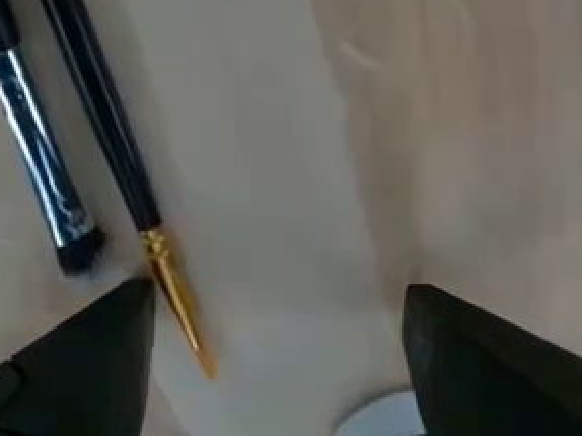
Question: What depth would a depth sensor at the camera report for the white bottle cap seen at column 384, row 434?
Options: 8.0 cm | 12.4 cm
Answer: 12.4 cm

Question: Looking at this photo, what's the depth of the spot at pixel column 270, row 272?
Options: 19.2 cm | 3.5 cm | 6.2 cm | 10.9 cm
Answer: 10.9 cm

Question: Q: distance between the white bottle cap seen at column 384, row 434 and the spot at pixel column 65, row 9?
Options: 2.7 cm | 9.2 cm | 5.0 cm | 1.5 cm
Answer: 9.2 cm

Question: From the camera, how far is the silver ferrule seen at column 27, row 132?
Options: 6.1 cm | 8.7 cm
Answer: 8.7 cm

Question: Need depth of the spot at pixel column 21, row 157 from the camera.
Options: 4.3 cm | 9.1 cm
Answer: 9.1 cm

